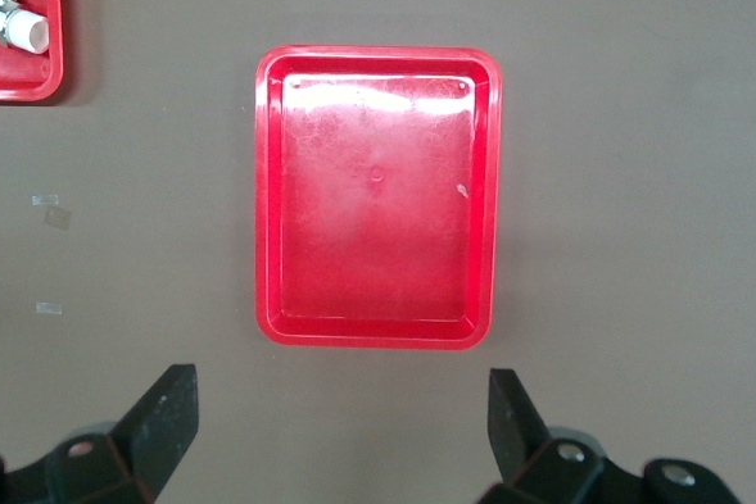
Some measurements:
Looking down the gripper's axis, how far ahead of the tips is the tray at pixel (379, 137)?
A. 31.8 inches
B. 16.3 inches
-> B. 16.3 inches
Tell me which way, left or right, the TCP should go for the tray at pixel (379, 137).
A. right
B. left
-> A. right
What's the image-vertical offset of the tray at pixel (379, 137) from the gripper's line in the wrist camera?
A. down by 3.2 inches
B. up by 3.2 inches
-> B. up by 3.2 inches
